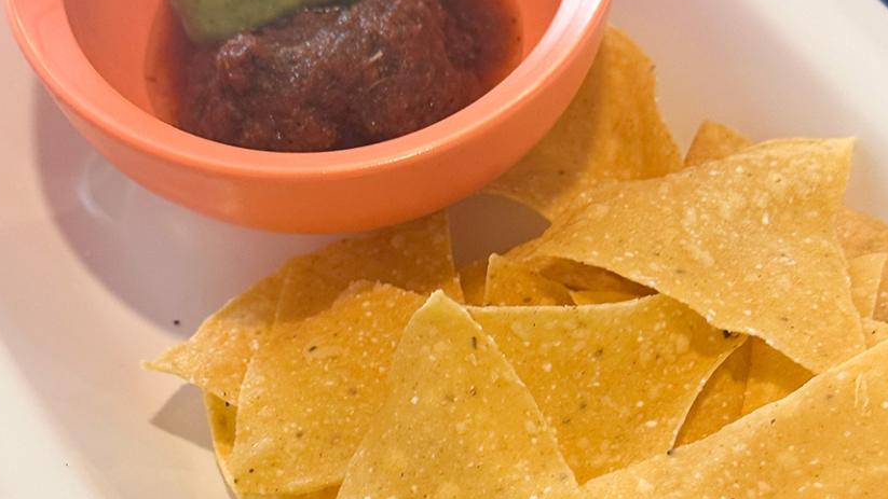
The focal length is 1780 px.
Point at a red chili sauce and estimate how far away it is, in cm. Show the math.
Pixel: (345, 69)
Edges: (155, 96), (517, 32)
Apparent size = √((517 - 155)² + (96 - 32)²) = 368 px
True size ≈ 7.0 cm
Depth = focal length · true size / apparent size = 1780 · 7.0 / 368 = 33.9 cm
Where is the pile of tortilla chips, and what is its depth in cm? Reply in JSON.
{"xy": [600, 439], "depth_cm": 33.9}
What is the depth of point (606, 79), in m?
0.372
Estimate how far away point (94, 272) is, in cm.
37.4
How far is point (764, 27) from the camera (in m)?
0.367
